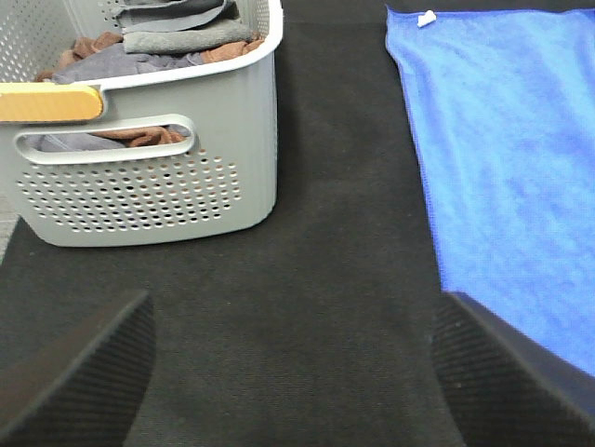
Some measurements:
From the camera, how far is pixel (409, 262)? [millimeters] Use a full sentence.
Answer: Pixel (409, 262) lies at roughly 417 mm from the camera.
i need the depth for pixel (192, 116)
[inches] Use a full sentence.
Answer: From the lens, pixel (192, 116) is about 12.5 in away.
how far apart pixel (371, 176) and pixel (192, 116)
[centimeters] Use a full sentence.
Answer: The estimated distance from pixel (192, 116) to pixel (371, 176) is 22.9 cm.
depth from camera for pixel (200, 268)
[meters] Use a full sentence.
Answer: In this image, the depth of pixel (200, 268) is roughly 0.417 m.
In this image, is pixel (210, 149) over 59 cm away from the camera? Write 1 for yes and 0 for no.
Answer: 0
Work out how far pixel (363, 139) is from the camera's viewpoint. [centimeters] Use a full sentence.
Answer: From the viewpoint of this photo, pixel (363, 139) is 52.4 cm away.
